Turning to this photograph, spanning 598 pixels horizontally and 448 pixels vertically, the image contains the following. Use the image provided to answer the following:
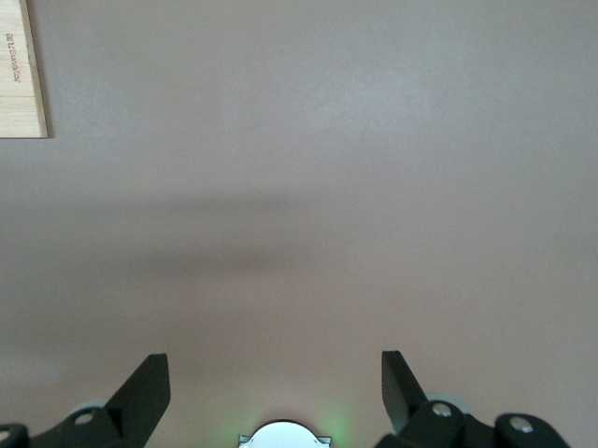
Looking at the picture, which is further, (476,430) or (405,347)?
(405,347)

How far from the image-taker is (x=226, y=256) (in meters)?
0.64

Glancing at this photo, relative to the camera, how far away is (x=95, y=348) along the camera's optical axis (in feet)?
2.27

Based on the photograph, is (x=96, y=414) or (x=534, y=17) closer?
(x=96, y=414)

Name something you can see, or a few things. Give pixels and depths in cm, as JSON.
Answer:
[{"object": "board", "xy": [21, 70], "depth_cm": 56.6}]

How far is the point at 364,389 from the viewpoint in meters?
0.69

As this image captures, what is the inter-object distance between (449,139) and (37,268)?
0.76m

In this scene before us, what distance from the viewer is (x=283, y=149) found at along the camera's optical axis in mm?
600

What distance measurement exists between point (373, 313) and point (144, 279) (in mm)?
422

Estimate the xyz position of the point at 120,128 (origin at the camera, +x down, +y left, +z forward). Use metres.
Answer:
(-0.162, 0.302, 0.599)

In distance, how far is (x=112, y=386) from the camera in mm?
710

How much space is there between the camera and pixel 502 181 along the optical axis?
60.1 centimetres

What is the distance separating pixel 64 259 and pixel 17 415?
0.36 meters

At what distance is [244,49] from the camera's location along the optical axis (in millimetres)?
567

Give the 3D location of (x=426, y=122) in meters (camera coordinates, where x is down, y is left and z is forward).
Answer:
(-0.167, -0.203, 0.583)

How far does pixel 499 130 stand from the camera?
22.94 inches

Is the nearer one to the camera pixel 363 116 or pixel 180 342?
pixel 363 116

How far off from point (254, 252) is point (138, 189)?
22.7 centimetres
